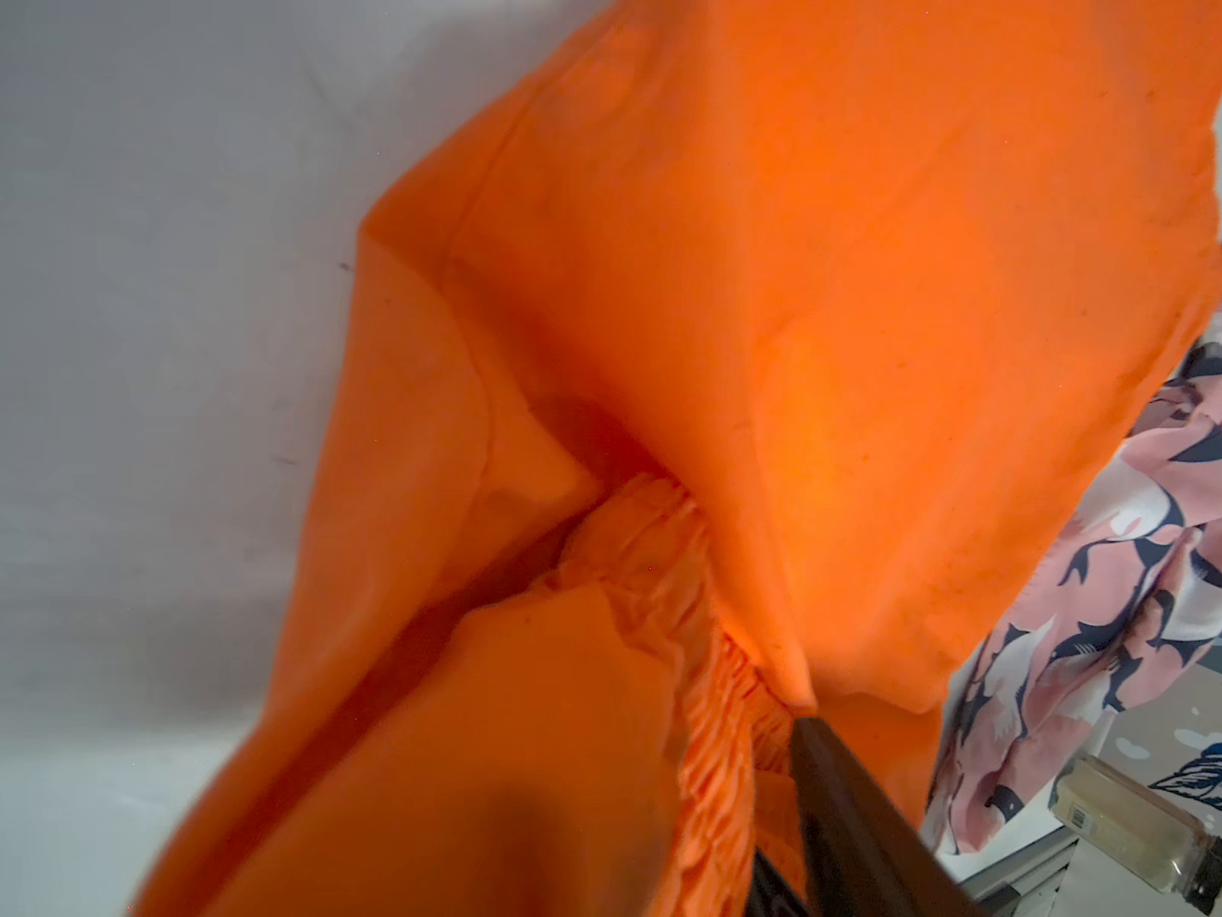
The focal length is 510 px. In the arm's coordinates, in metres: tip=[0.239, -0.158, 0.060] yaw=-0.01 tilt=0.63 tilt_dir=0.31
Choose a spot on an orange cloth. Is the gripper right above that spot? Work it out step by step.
Orange cloth: at (814, 256)
Where the gripper would land: (557, 625)
Error right in the picture ~ 0.067 m
Error up in the picture ~ 0.083 m
Picture right, in the arm's axes = (cos(yaw), sin(yaw)) = (cos(-0.01), sin(-0.01)) = (1.000, -0.010)
Picture up, in the arm's axes = (-sin(yaw), cos(yaw)) = (0.010, 1.000)
Move = error right * picture right + error up * picture up = 0.067 * (1.000, -0.010) + 0.083 * (0.010, 1.000) = (0.068, 0.082) m
Goal = tip + move = (0.239, -0.158) + (0.068, 0.082) = (0.307, -0.076) m
Distance to move = sqrt(0.068**2 + 0.082**2) = 0.107 m
Lined up (within 0.02 m)? 0.107 >= 0.02, so no
